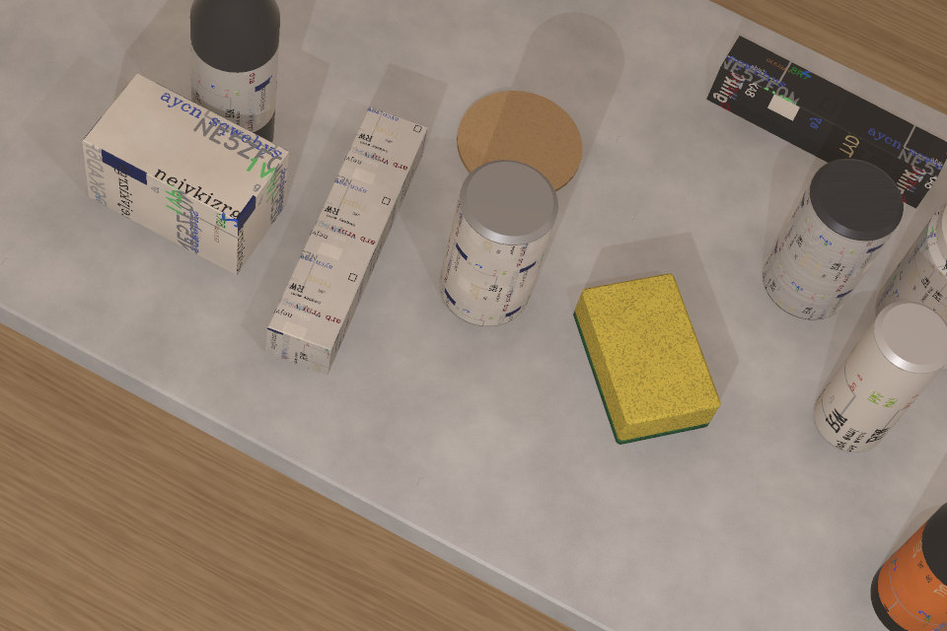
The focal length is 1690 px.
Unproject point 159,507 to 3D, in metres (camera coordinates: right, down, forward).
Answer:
(-0.365, 0.223, 1.959)

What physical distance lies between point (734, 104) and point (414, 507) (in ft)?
1.385

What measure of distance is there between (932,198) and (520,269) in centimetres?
37.5

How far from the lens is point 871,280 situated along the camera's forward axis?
126.4cm

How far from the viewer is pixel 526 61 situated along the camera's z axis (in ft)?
4.325

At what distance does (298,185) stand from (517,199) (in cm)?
20.2

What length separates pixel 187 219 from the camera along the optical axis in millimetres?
1161

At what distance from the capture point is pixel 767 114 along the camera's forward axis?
1302 millimetres

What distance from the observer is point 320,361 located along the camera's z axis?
1.151 metres

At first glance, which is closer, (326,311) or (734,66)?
(326,311)

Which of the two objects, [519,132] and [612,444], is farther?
[519,132]

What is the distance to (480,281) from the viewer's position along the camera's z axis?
3.752 feet

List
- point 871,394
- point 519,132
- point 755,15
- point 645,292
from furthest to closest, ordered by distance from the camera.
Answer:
point 755,15, point 519,132, point 645,292, point 871,394

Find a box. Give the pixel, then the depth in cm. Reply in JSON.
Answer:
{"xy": [185, 173], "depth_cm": 114.2}

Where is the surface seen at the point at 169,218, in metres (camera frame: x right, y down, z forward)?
(-0.212, -0.068, 1.173)

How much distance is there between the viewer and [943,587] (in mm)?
1052

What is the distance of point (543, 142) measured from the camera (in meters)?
1.279

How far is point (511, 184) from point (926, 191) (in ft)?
1.179
